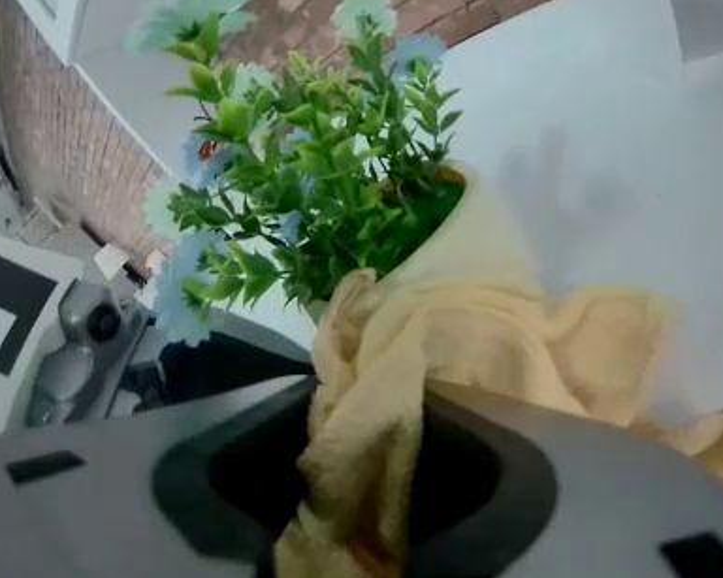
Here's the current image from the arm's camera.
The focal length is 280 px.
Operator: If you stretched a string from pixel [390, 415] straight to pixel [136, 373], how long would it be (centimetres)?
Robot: 11.5 centimetres.
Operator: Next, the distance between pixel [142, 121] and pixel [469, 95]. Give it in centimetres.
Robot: 58.0 centimetres.
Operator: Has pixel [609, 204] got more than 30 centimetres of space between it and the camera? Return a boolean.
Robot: False
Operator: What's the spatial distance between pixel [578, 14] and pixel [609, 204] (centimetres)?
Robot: 37.6 centimetres.
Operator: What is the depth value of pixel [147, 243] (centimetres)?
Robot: 148.6 centimetres.
